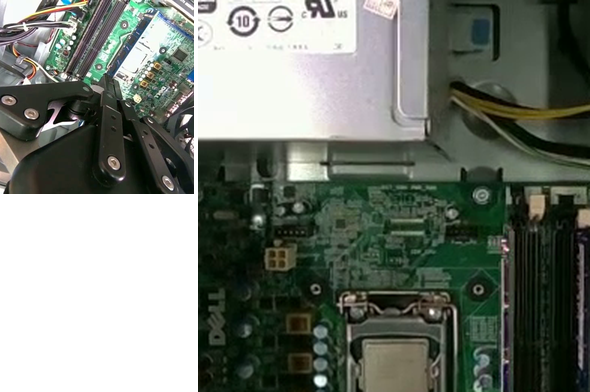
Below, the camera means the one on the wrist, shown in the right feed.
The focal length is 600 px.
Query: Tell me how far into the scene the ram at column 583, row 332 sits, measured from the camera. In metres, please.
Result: The depth is 0.247 metres.
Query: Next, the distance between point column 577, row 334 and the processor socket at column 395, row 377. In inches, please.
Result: I'd say 3.3 inches.
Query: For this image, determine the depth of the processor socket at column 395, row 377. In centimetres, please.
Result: 27.2 centimetres from the camera.
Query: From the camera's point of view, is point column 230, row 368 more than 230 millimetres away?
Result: yes
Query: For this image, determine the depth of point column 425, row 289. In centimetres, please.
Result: Point column 425, row 289 sits about 27.6 centimetres away.
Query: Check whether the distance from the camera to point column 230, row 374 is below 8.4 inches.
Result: no
